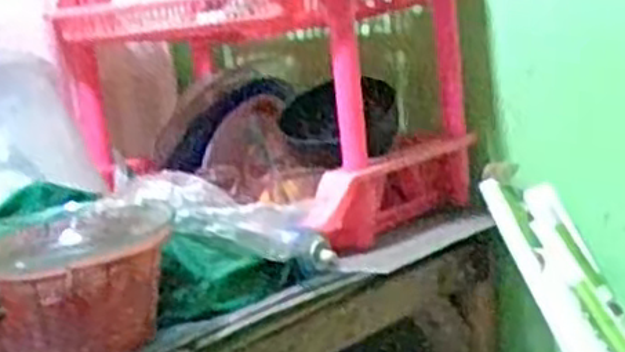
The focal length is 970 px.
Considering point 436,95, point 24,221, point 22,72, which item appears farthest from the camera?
point 436,95

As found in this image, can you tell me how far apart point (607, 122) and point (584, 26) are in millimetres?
119

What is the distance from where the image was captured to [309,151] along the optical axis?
1.225 meters

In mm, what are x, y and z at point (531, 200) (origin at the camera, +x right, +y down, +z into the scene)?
(268, 30, 1176)

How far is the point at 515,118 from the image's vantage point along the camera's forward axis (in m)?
1.236

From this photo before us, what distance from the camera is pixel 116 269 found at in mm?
777

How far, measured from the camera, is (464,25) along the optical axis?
4.044 ft

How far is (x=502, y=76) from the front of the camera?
4.050 ft

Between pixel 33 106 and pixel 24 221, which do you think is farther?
pixel 33 106

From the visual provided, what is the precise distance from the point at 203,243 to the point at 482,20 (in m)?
0.522

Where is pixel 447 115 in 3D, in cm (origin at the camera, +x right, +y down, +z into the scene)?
(17.4, -7.8, 124.0)

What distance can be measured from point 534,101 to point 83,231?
60.9 cm

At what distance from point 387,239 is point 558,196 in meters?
0.243

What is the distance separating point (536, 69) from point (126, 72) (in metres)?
0.561

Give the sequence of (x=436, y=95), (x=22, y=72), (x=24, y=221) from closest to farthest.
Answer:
1. (x=24, y=221)
2. (x=22, y=72)
3. (x=436, y=95)

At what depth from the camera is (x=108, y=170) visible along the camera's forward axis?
4.107 ft

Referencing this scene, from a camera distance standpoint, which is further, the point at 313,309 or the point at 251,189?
the point at 251,189

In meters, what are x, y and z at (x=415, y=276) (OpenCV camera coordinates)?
(0.118, 0.115, 1.101)

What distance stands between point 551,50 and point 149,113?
1.893 feet

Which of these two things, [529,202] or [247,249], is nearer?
[247,249]

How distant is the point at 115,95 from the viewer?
135.2 centimetres

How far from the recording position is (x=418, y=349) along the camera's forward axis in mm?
1164

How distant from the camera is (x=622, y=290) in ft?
3.944
